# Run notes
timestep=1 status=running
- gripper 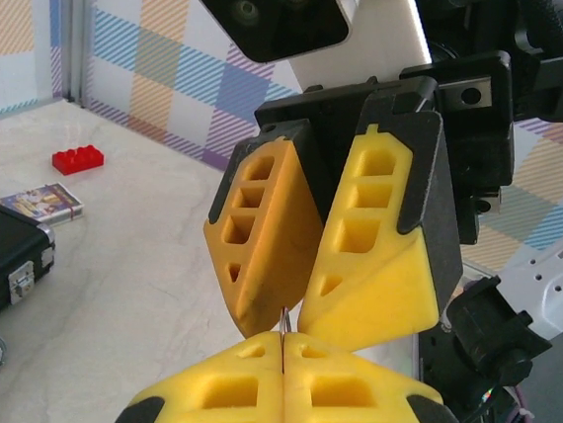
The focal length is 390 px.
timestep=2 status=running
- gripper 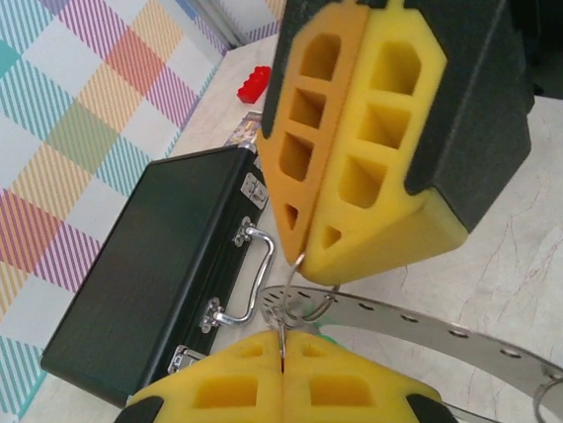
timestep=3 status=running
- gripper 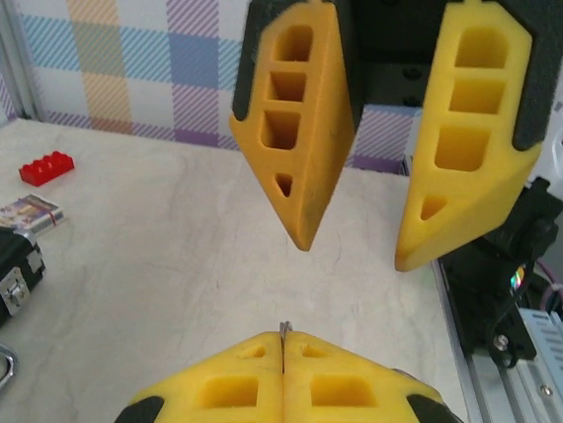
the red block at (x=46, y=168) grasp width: 3.4 centimetres.
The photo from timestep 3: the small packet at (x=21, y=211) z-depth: 46.3 centimetres.
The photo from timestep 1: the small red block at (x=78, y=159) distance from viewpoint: 56.9 centimetres.
